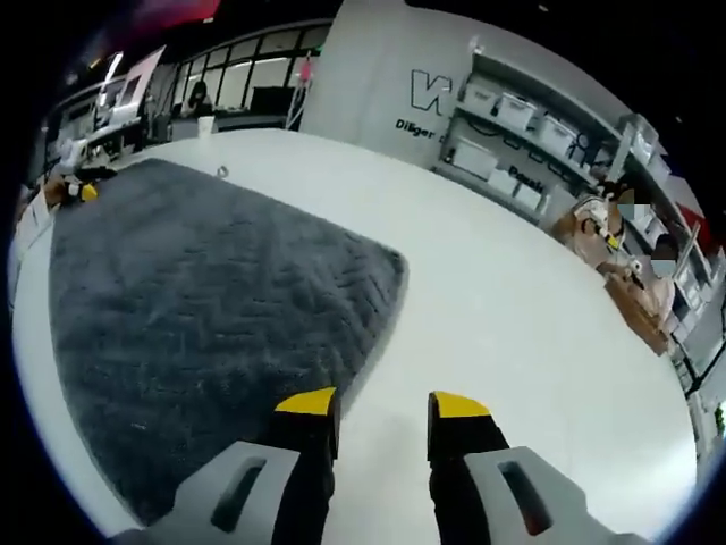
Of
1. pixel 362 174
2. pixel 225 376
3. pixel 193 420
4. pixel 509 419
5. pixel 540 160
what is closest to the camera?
pixel 193 420

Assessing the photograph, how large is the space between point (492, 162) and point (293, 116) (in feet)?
7.27

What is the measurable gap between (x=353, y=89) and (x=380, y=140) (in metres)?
0.73

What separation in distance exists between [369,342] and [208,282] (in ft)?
0.44

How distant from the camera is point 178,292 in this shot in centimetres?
13.9

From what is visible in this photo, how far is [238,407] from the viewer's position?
100mm

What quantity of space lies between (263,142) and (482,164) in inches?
73.06

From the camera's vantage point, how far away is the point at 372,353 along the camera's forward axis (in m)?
0.16

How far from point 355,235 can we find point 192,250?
0.18 metres

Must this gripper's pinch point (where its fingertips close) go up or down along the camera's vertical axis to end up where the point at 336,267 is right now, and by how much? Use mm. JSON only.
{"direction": "up", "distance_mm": 69}

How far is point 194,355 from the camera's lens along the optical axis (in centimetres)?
11.1

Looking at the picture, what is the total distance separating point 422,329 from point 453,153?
221.4 cm

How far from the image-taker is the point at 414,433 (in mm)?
121

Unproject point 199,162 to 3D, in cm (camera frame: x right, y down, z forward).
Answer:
(-38.3, -26.1, 37.1)

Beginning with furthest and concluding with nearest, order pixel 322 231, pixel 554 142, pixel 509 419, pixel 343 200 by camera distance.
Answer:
pixel 554 142
pixel 343 200
pixel 322 231
pixel 509 419

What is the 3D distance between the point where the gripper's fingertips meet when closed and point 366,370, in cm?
2.5

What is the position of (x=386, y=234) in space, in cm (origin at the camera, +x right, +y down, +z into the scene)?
(1.4, -6.1, 30.2)

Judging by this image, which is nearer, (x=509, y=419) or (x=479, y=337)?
(x=509, y=419)

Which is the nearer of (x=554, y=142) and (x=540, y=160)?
(x=554, y=142)

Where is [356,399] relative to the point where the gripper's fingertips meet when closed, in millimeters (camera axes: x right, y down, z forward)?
(-22, 13, 2)

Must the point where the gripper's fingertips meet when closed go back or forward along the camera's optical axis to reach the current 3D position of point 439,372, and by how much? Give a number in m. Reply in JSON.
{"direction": "forward", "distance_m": 0.033}

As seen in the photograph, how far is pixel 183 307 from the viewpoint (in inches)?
5.18

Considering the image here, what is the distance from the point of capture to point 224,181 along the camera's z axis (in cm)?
31.2

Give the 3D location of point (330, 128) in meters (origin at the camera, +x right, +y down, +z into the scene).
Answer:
(-0.524, -1.818, 2.391)

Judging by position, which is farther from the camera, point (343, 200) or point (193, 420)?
point (343, 200)

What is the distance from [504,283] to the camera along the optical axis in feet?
0.99

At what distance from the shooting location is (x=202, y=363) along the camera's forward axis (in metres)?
0.11
